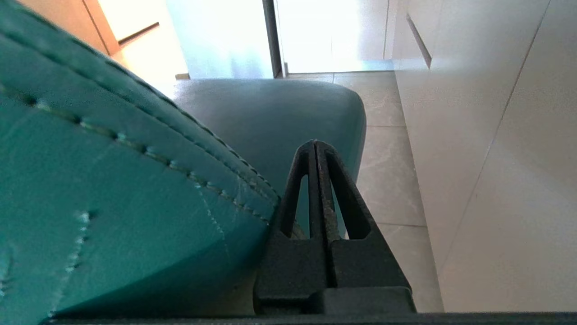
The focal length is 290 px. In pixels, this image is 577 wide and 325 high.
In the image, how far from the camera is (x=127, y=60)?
2.351 meters
